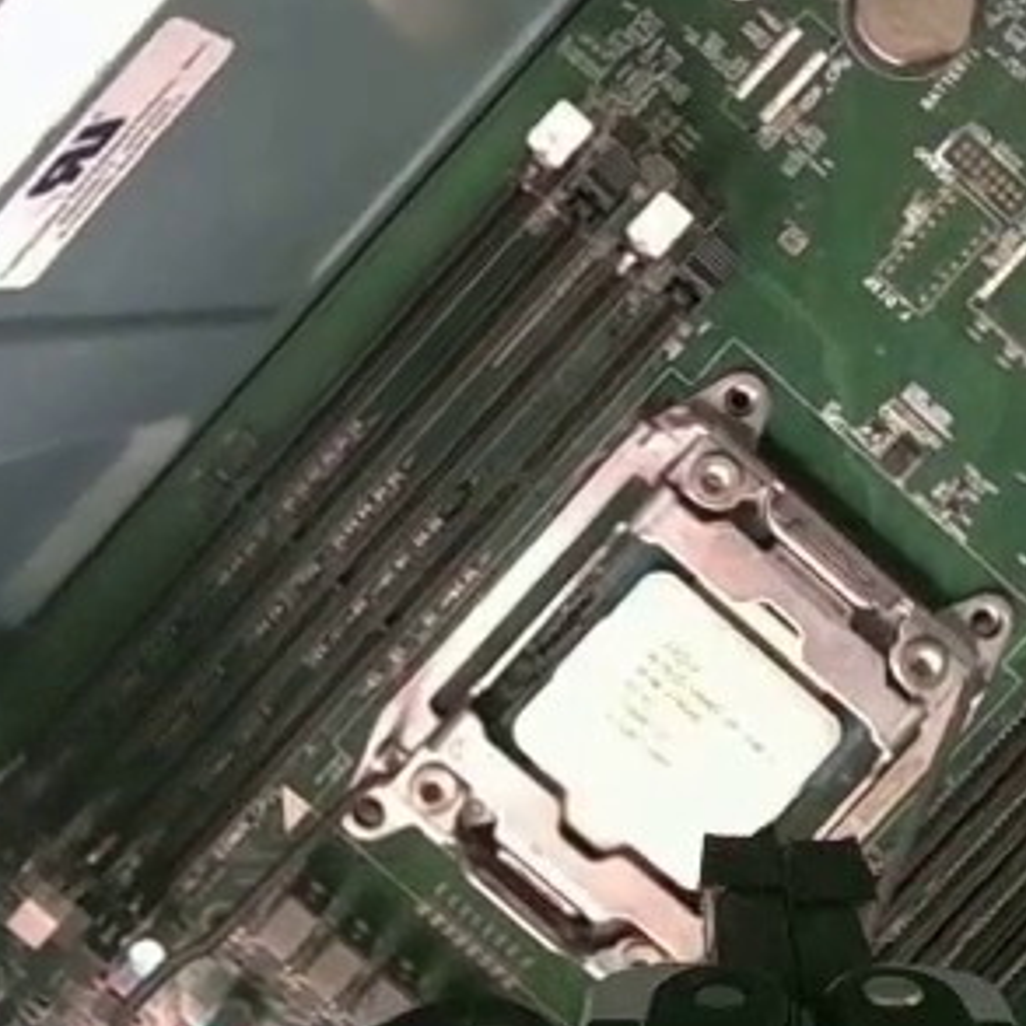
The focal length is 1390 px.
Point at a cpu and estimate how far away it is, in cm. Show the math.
Location: (649, 719)
Edge pixels: (586, 836), (755, 644)
Size in the image = √((755 − 586)² + (836 − 644)²) = 256 px
Real size ≈ 4.3 cm
Depth = focal length × real size ÷ size in the image = 1390 × 4.3 ÷ 256 = 23.3 cm
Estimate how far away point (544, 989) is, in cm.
24.1
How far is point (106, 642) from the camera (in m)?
0.24
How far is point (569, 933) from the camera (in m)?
0.24
